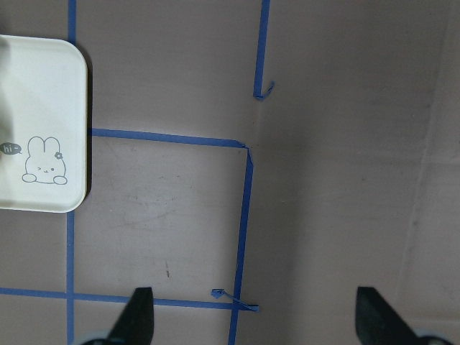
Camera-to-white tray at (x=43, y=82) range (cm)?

42.7cm

